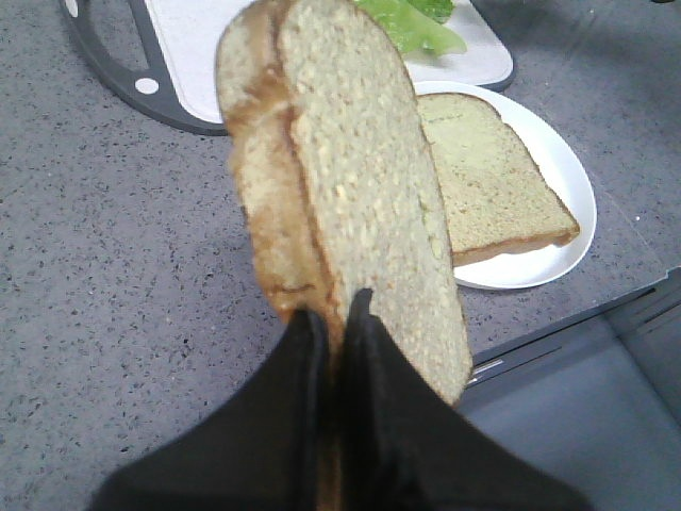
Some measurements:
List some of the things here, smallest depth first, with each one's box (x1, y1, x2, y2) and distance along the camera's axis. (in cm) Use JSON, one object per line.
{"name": "white plate", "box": [415, 81, 597, 290], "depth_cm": 40.5}
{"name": "white cutting board", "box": [145, 0, 513, 123], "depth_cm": 40.6}
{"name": "green lettuce", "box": [355, 0, 466, 55], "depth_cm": 44.1}
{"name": "white plate", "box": [404, 0, 514, 90], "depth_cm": 46.9}

